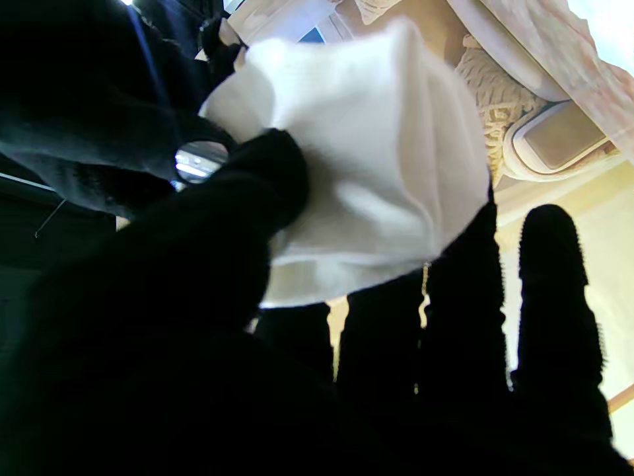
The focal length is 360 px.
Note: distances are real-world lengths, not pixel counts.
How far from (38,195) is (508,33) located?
3025 millimetres

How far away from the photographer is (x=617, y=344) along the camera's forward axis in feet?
1.318

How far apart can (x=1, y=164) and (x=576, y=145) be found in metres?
3.031

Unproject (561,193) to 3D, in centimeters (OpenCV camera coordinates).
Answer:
(35.6, -6.5, 48.5)

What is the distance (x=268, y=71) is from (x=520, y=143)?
562 millimetres

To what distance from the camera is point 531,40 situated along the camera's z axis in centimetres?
49.0

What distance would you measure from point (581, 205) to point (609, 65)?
0.739ft

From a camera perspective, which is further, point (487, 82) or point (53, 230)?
point (53, 230)

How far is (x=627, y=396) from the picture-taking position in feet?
1.265

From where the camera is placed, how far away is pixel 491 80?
0.599 meters

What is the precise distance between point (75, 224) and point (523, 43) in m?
3.057

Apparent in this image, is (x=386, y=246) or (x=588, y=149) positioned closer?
(x=386, y=246)

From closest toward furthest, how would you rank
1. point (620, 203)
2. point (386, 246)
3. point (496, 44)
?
point (386, 246) → point (620, 203) → point (496, 44)

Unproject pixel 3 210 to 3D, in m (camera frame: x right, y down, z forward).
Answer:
(-1.920, -0.170, 2.456)

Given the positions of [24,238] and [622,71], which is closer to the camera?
[622,71]

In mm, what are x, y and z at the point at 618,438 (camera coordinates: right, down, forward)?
(354, 237, 382)

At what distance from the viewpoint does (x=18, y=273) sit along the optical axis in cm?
216.0

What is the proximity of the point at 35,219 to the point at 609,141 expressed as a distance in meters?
3.097

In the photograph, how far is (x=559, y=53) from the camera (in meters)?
0.413

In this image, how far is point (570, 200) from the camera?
47.6 centimetres

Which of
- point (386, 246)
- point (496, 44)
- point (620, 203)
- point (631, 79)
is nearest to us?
point (386, 246)

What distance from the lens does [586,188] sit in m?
0.467

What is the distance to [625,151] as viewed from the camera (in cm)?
39.0
